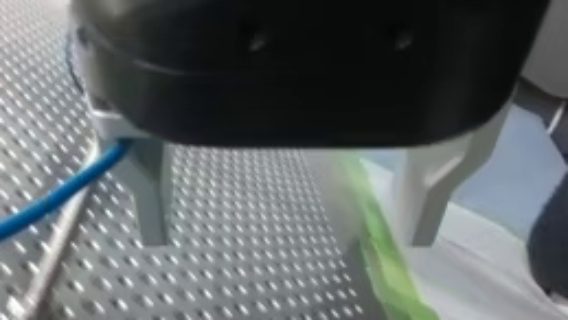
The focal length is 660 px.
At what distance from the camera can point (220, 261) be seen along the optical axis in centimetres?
36.7

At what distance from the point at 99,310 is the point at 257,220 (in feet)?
0.65

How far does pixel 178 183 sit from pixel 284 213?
0.09 metres

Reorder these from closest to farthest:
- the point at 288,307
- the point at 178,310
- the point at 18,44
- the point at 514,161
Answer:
the point at 178,310 → the point at 288,307 → the point at 18,44 → the point at 514,161

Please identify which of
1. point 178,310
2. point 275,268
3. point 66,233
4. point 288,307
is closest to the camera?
point 66,233

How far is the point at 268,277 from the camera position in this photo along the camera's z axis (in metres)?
0.38

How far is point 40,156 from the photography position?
37.5 centimetres

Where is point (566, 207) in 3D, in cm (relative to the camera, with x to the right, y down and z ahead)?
(34.2, 5.8, 83.7)

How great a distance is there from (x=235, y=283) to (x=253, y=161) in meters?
0.24

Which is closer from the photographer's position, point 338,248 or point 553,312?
point 338,248

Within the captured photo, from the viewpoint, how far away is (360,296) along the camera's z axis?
1.391ft

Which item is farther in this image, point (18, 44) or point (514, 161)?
point (514, 161)

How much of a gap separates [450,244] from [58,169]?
44.7cm

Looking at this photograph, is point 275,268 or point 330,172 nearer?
point 275,268

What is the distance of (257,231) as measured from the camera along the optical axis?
43.8 centimetres

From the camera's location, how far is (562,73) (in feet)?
4.37

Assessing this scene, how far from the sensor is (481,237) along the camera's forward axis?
0.82m

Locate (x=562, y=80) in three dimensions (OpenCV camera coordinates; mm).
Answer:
(528, -151, 1329)

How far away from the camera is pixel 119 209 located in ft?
1.19

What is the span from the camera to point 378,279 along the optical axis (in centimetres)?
46.8

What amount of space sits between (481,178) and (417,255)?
512 millimetres

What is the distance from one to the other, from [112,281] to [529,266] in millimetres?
679

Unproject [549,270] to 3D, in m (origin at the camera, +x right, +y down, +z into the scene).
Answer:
(0.321, 0.135, 0.830)
